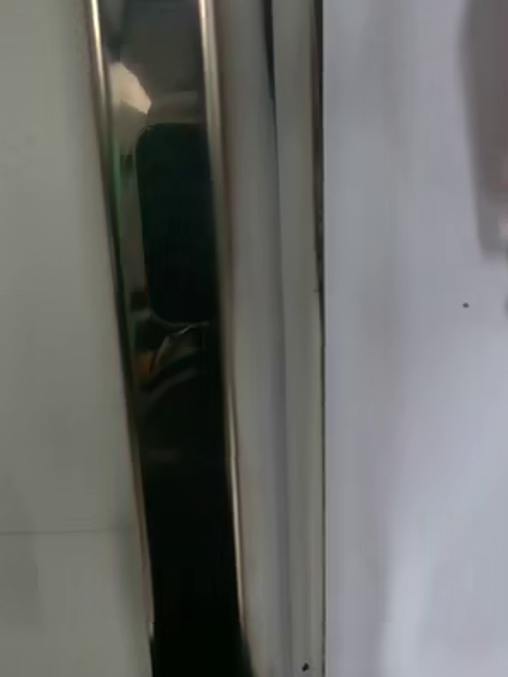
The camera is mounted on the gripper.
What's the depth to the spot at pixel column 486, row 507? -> 4.1 inches.
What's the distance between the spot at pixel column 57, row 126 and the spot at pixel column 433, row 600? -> 3.6 inches.
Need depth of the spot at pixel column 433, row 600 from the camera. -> 4.2 inches.
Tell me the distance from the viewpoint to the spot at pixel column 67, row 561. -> 4.3 inches.
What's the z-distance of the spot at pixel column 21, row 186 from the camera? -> 3.8 inches.
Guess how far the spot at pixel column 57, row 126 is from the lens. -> 3.7 inches.
